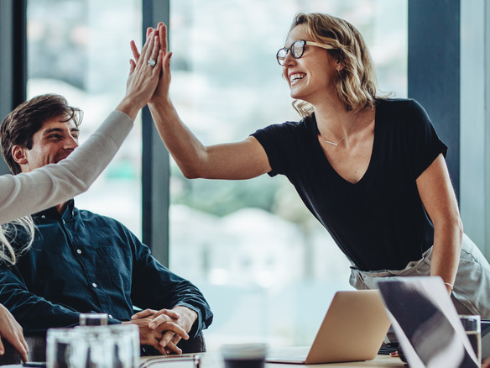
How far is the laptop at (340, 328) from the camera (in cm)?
325.7
